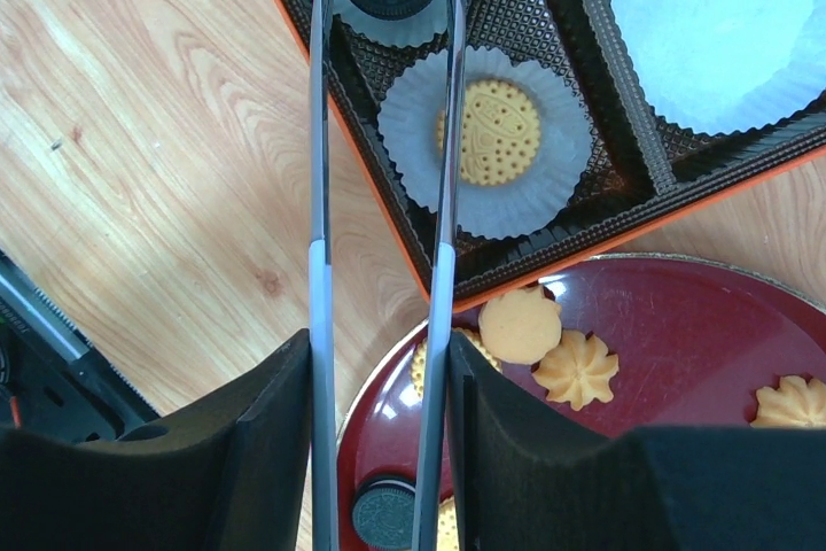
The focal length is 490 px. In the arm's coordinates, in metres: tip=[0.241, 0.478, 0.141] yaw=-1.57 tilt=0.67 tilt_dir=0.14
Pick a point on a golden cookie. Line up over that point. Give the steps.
Golden cookie: pixel (501, 123)
Going straight down, the gripper lands at: (415, 265)
Error right in the image ≈ 0.040 m
Error up in the image ≈ 0.070 m
Image right, in the arm's axes = (cos(yaw), sin(yaw)) = (cos(-1.57), sin(-1.57)) = (0.001, -1.000)
Image up, in the arm's axes = (-sin(yaw), cos(yaw)) = (1.000, 0.001)
Move = error right × image right + error up × image up = 0.040 × (0.001, -1.000) + 0.070 × (1.000, 0.001) = (0.070, -0.040) m
New position = tip + move = (0.241, 0.478) + (0.070, -0.040) = (0.311, 0.438) m
Length of the move = √(0.070² + (-0.040)²) = 0.081 m
Already lined up (within 0.02 m)? 0.081 ≥ 0.02, so no
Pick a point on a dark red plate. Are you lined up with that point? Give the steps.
Dark red plate: pixel (708, 330)
Going straight down, the gripper lands at: (415, 265)
Error right in the image ≈ 0.149 m
Error up in the image ≈ -0.030 m
Image right, in the arm's axes = (cos(yaw), sin(yaw)) = (cos(-1.57), sin(-1.57)) = (0.001, -1.000)
Image up, in the arm's axes = (-sin(yaw), cos(yaw)) = (1.000, 0.001)
Move = error right × image right + error up × image up = 0.149 × (0.001, -1.000) + (-0.030) × (1.000, 0.001) = (-0.030, -0.149) m
New position = tip + move = (0.241, 0.478) + (-0.030, -0.149) = (0.211, 0.329) m
Length of the move = √((-0.030)² + (-0.149)²) = 0.152 m
Lined up (within 0.02 m)? 0.152 ≥ 0.02, so no
